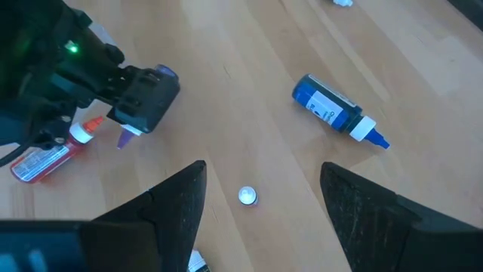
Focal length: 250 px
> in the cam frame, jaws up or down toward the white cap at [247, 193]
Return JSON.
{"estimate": "down"}
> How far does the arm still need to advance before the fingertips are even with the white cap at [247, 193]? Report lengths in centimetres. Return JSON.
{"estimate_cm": 11.8}
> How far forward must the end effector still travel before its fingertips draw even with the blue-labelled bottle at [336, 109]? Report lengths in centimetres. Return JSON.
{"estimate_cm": 16.7}
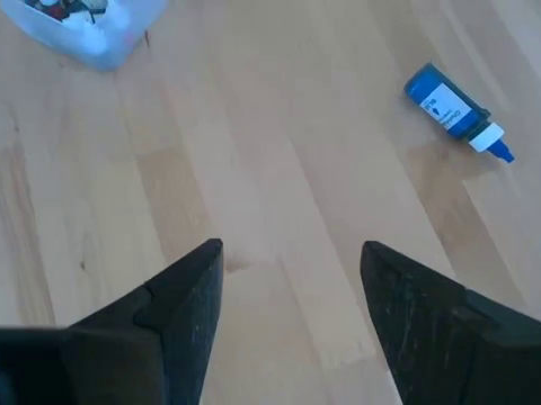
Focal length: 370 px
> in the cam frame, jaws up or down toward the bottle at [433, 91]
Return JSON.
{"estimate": "up"}
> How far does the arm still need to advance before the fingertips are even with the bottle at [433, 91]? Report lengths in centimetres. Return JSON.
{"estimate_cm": 25.7}
